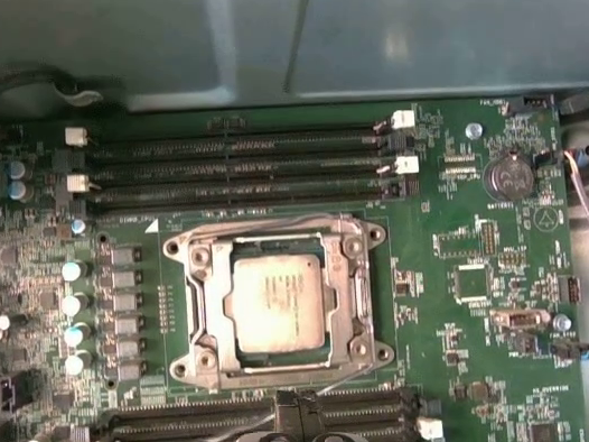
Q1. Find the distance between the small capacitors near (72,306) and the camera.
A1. 7.4 inches.

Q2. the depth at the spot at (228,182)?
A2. 8.0 inches.

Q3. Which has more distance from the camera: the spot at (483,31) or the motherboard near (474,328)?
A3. The motherboard near (474,328).

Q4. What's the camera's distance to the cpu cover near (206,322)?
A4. 7.7 inches.

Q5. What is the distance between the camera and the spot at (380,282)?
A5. 8.3 inches.

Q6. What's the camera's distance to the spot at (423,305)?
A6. 8.3 inches.

